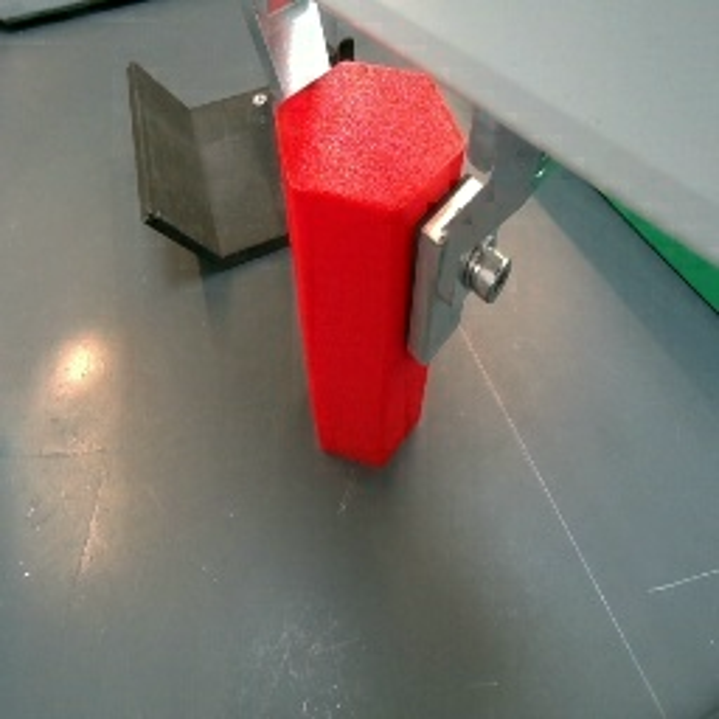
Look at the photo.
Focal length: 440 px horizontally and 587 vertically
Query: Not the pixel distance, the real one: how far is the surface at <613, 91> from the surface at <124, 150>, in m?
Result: 0.305 m.
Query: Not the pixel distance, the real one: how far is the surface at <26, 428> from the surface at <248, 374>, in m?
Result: 0.099 m.
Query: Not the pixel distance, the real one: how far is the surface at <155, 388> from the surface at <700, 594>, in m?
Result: 0.224 m.
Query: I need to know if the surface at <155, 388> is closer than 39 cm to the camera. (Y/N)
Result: Y.
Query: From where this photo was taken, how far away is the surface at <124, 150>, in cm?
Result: 28.9 cm.
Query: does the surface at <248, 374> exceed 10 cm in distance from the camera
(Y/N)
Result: Y.
